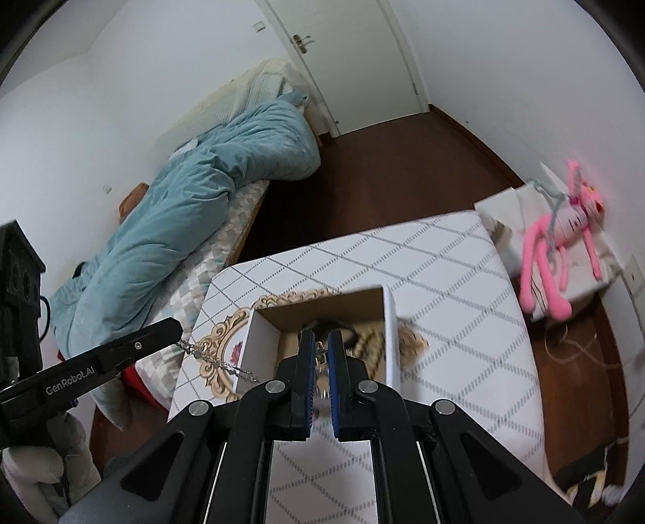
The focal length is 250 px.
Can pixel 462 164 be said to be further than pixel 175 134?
No

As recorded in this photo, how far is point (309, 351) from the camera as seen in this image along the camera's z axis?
0.102 meters

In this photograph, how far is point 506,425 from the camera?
0.548 feet

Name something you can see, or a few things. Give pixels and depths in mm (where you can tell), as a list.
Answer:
- chain (220,363)
- gold hair tie (413,341)
- box wall (260,343): 320 mm

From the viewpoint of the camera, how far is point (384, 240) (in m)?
0.402

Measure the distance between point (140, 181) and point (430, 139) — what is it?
2.481m

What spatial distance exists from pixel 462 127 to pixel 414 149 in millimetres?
394

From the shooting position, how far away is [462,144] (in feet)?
4.059

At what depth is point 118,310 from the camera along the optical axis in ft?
1.371

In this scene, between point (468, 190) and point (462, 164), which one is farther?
point (462, 164)

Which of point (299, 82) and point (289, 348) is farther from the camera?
point (299, 82)

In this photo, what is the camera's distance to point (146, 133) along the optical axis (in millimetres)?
1792

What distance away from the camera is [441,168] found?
1172mm

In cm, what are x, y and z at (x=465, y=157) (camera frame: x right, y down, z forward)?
(84.3, -67.6, 114.8)

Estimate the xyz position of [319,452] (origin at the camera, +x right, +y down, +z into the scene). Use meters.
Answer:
(-0.001, 0.209, 0.237)

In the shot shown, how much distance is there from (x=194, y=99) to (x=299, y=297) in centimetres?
233.5

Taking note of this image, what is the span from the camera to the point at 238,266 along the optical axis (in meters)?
0.535

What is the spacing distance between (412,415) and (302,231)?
4.195 feet
